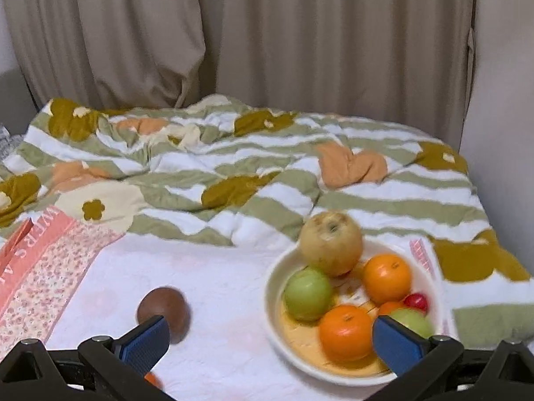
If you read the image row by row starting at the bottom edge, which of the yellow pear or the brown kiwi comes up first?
The brown kiwi

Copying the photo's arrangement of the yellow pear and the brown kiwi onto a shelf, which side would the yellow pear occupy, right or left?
Right

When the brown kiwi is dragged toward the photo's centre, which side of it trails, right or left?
Left

